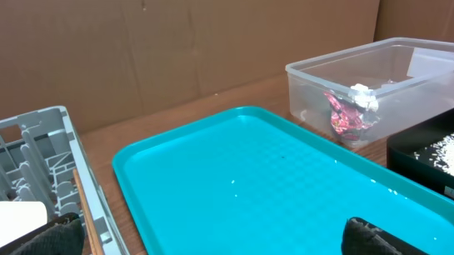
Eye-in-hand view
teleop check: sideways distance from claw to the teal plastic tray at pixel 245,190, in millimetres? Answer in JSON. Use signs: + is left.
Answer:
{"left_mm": -42}
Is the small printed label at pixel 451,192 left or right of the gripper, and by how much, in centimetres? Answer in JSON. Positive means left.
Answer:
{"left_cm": -26.4}
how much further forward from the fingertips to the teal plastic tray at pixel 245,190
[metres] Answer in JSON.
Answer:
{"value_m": 0.220}
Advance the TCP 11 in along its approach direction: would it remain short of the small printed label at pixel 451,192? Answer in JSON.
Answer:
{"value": false}
